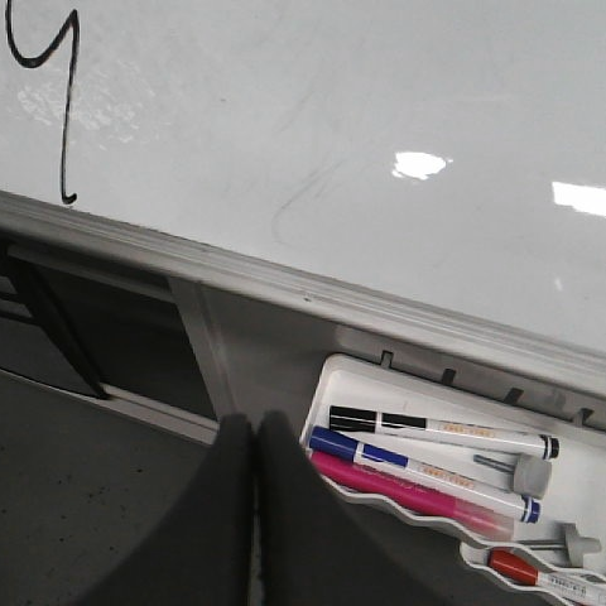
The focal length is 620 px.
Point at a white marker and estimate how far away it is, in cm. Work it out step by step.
Pixel: (345, 419)
Edges: (330, 416), (559, 448)
Apparent size = sqrt((559 - 330)^2 + (448 - 416)^2) = 231 px
Physical size: about 14.2 cm
Distance from the camera = focal length * physical size / apparent size = 620 * 14.2 / 231 = 38.1 cm
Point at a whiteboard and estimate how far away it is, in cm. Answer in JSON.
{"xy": [446, 154], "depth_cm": 25.7}
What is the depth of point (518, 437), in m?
0.391
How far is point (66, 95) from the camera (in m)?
0.311
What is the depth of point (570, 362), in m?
0.260
